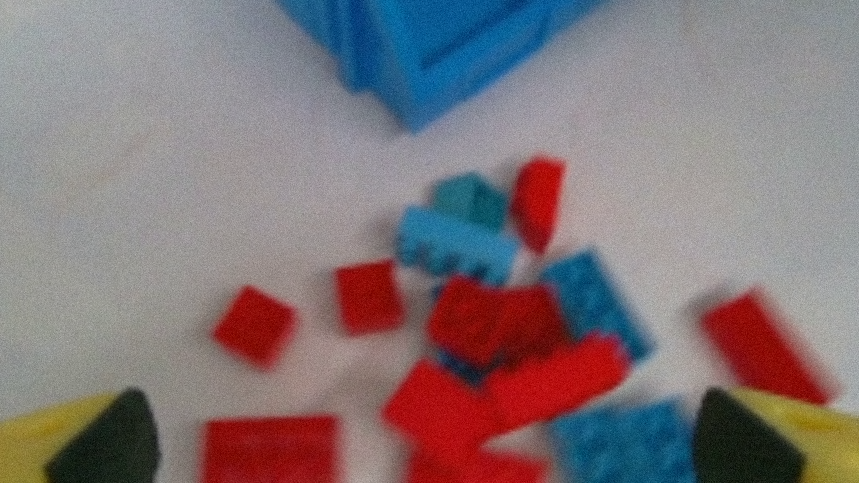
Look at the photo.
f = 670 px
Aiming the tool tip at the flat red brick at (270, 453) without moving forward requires 6.7 cm to the left and 17.1 cm down.
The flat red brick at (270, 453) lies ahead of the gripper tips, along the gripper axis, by 14.6 cm.
